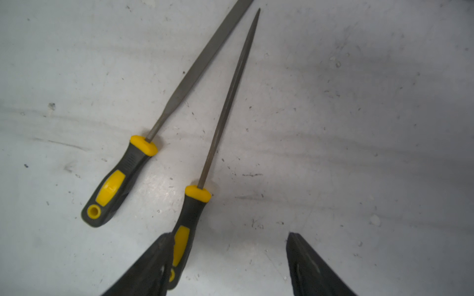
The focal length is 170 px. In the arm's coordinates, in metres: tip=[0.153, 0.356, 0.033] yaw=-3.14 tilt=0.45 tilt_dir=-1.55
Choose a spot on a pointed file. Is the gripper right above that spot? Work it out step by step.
Pointed file: pixel (192, 212)
Going straight down, the gripper lands at: (232, 226)
Offset right in the image ~ -0.025 m
Offset up in the image ~ 0.013 m
Image right, in the arm's axes = (cos(yaw), sin(yaw)) = (cos(-3.14), sin(-3.14)) = (-1.000, -0.002)
Image up, in the arm's axes = (-sin(yaw), cos(yaw)) = (0.002, -1.000)
Move = offset right * image right + offset up * image up = -0.025 * (-1.000, -0.002) + 0.013 * (0.002, -1.000) = (0.025, -0.013) m
Target = tip + move = (0.153, 0.356) + (0.025, -0.013) = (0.178, 0.343) m
Distance to move = sqrt(0.025**2 + (-0.013)**2) = 0.028 m
Lined up (within 0.02 m)? 0.028 >= 0.02, so no
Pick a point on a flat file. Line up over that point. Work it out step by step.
Flat file: pixel (115, 184)
Going straight down, the gripper lands at: (232, 226)
Offset right in the image ~ -0.072 m
Offset up in the image ~ 0.029 m
Image right, in the arm's axes = (cos(yaw), sin(yaw)) = (cos(-3.14), sin(-3.14)) = (-1.000, -0.002)
Image up, in the arm's axes = (-sin(yaw), cos(yaw)) = (0.002, -1.000)
Move = offset right * image right + offset up * image up = -0.072 * (-1.000, -0.002) + 0.029 * (0.002, -1.000) = (0.072, -0.029) m
Target = tip + move = (0.153, 0.356) + (0.072, -0.029) = (0.225, 0.327) m
Distance to move = sqrt(0.072**2 + (-0.029)**2) = 0.078 m
Lined up to begin with (within 0.02 m)? 0.078 >= 0.02, so no
